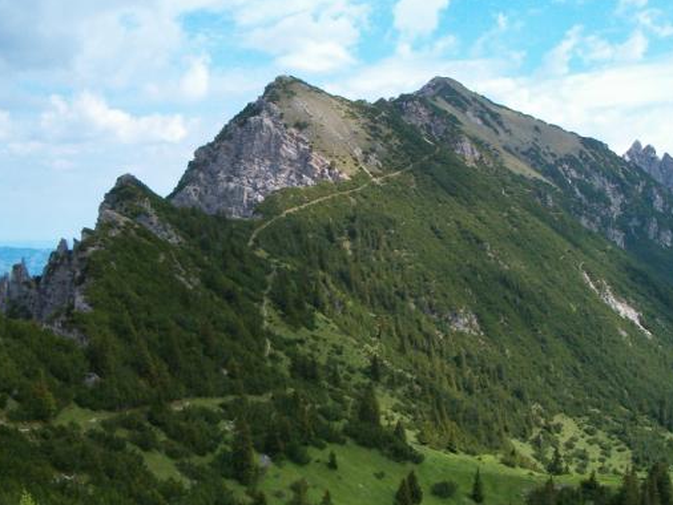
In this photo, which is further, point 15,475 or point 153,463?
point 153,463

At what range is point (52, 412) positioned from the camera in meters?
71.4

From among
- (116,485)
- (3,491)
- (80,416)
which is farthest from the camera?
(80,416)

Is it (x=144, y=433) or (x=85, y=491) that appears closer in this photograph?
(x=85, y=491)

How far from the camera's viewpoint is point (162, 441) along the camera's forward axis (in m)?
78.6

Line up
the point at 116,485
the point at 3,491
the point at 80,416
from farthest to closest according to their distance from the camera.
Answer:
the point at 80,416, the point at 116,485, the point at 3,491

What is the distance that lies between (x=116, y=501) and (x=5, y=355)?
24.3 meters

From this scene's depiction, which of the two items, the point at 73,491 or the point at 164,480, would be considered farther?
the point at 164,480

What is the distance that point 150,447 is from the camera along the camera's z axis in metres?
76.4

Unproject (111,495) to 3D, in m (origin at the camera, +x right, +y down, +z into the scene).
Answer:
(-20.45, 22.04, 61.18)

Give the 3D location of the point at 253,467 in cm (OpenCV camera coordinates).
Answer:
(-985, 2552, 7970)

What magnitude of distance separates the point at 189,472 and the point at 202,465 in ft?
10.2

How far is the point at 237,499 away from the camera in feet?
243

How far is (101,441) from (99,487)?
32.4 ft

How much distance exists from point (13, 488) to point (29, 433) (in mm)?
12547

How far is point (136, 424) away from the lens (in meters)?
78.5

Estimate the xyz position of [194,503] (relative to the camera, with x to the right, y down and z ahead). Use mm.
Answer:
(-14264, 25286, 67786)

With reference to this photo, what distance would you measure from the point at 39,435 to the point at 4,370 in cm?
911

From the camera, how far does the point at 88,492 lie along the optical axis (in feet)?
200

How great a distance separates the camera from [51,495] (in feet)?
185

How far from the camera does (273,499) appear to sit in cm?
7829

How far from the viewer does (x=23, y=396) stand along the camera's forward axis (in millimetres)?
70430

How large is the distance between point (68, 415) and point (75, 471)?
12839 millimetres
